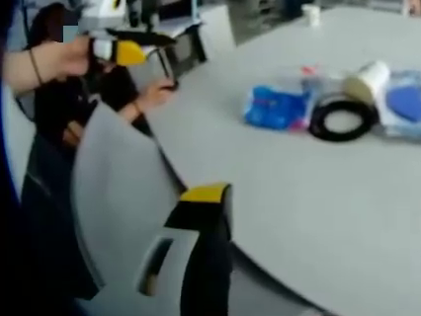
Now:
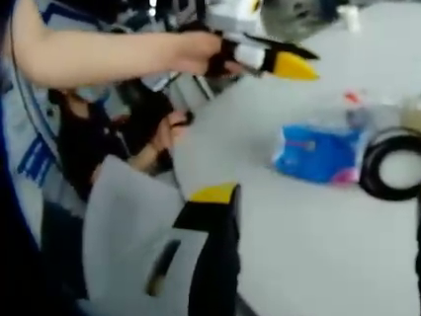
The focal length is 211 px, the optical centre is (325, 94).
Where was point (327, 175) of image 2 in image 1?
[284, 123]
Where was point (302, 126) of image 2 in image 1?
[267, 87]
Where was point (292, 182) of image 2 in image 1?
[256, 130]
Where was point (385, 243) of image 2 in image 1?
[328, 170]
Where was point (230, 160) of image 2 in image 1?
[204, 117]
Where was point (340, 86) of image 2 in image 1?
[299, 62]
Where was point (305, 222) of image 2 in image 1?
[267, 156]
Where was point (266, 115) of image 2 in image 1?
[235, 85]
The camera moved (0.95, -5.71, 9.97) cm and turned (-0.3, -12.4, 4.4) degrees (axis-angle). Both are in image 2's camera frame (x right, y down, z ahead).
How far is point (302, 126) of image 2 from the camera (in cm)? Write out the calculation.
In image 1: (267, 87)
Lens distortion: small
Without the rotation = (267, 87) rotated by (0.3, 12.4, -4.4) degrees = (314, 89)
Disparity in y = 89 - 126 = -37 px
Pixels from centre = 89 - 94 = -5 px
Depth = (focal length * move down - pixels from centre * move ahead) / disparity = (211 * (-5.71) - (-5) * 9.97) / (-37) = (-1204.81 - (-49.85)) / (-37) = -1154.96 / (-37) = 31.2 cm
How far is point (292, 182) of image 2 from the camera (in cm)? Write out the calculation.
In image 1: (256, 130)
Lens distortion: too large to triangulate
Estimated depth ≈ 28.1 cm
